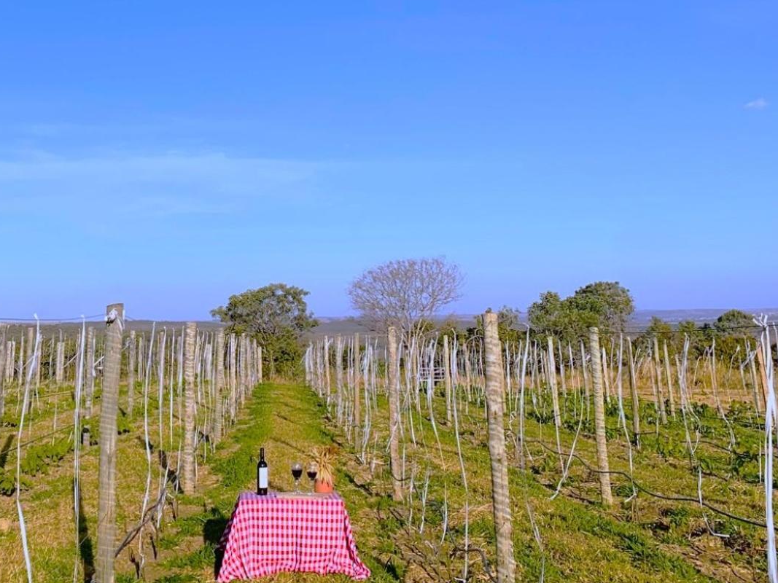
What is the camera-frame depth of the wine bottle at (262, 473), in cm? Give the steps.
Opposite edges: (262, 446), (262, 495)
True size parallel to the image plane ~ 39.0 cm
Size in pixels = 495 - 446 = 49 px
Focal length ~ 680 px
Distance = focal length * true size / size in pixels = 680 * 39.0 / 49 = 541.2 cm
